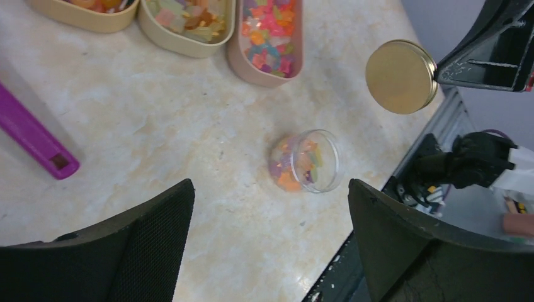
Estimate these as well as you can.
How far do I need to slide sideways to line up with the purple scoop (inches)? left: 8.0 in
How far back from the lens is the gold lid (inches)? 11.4 in
Find the depth of the purple scoop. In inches, please. 8.6 in
Depth of the jar from the viewer (inches)? 13.7 in
Am I to the right of the jar, meaning I should slide left? (Y/N) N
